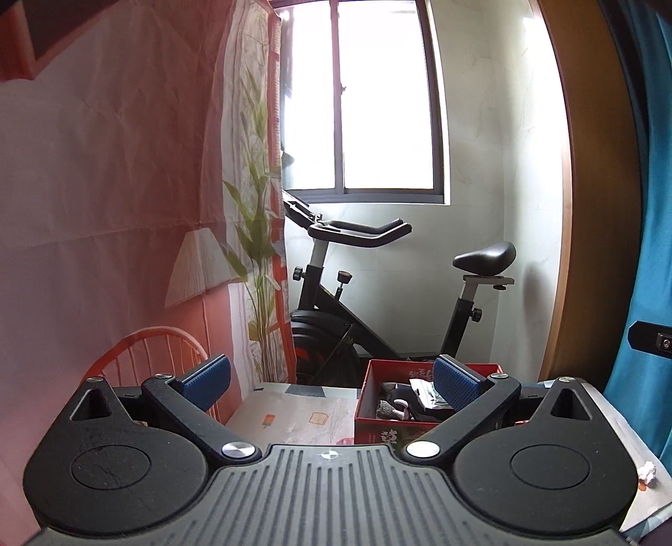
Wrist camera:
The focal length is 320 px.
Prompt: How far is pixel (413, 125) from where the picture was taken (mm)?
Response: 1385

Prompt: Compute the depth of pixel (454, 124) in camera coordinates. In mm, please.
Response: 1214

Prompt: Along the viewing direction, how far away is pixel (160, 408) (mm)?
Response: 72

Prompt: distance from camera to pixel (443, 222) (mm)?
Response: 1322

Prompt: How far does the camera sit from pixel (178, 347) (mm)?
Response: 485

